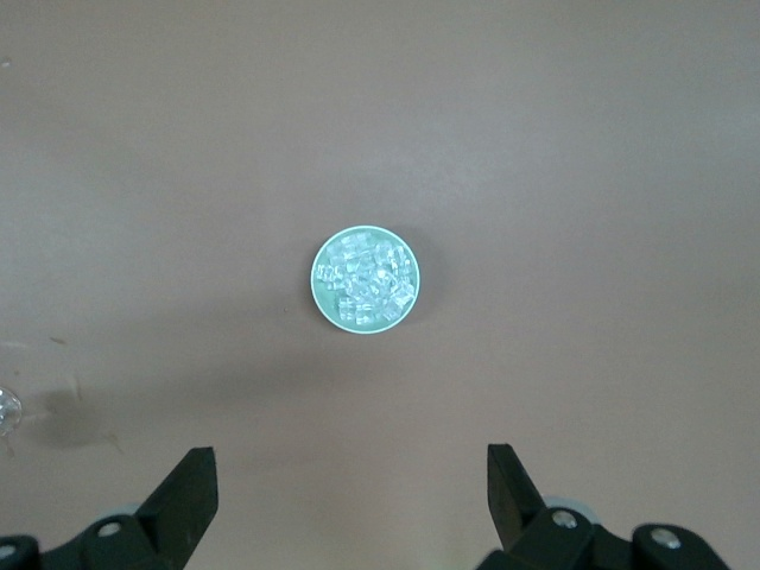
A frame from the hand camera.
In the tool frame, the ice's up/down displacement from the approach line is two centimetres up.
